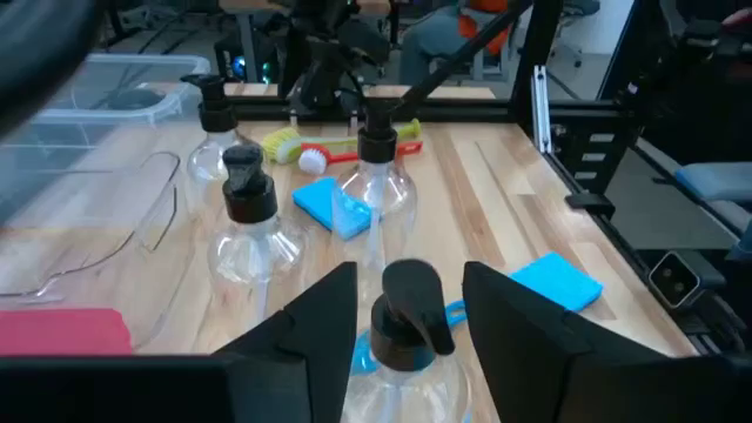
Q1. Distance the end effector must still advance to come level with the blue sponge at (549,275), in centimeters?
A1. 24.5 centimetres.

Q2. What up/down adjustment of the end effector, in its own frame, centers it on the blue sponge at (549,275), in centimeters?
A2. 13.4 centimetres down.

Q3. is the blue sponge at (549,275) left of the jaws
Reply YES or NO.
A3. NO.

